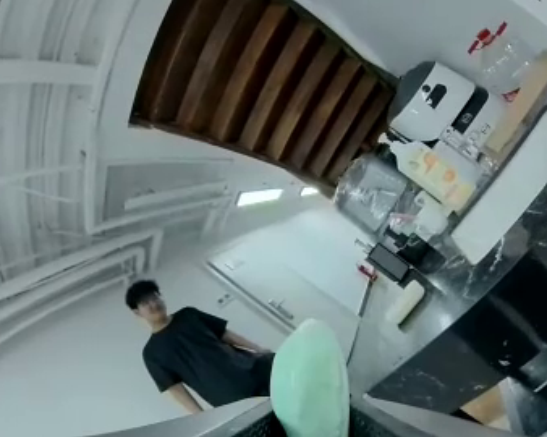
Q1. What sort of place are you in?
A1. You are in an indoor room with white walls, exposed pipes overhead, and a cluttered counter beneath wooden stairs.

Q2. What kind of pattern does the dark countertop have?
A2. Marble-like veining

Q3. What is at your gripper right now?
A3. A pale green, rounded object

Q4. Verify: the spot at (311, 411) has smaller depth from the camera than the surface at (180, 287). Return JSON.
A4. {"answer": true}

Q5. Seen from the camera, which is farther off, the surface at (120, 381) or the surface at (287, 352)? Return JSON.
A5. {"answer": "surface at (120, 381)"}

